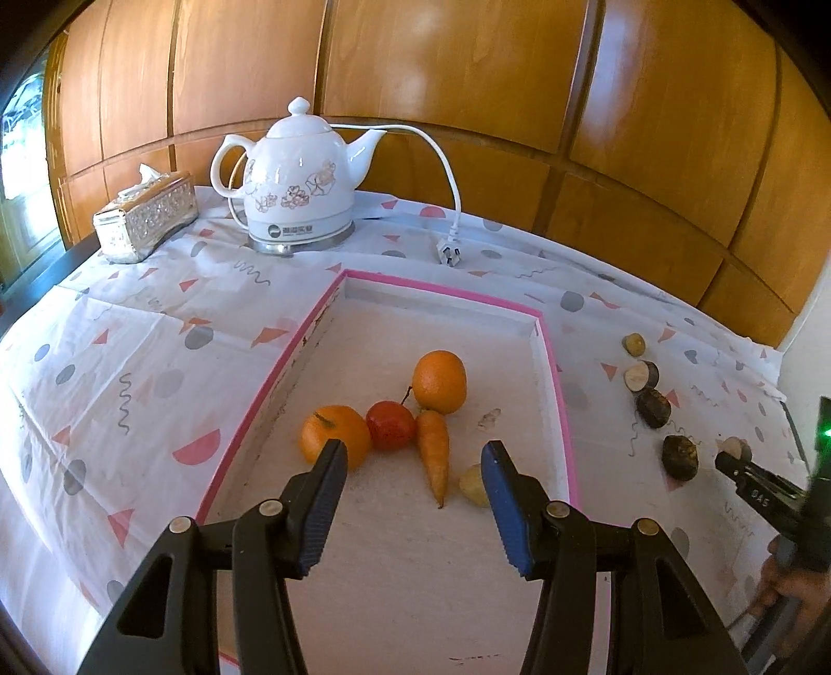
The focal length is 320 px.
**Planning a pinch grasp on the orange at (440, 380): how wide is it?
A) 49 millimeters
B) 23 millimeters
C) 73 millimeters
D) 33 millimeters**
D

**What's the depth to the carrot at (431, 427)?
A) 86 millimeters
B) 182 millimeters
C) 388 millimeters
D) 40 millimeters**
B

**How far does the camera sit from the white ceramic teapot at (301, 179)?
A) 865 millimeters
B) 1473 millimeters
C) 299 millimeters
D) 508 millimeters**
C

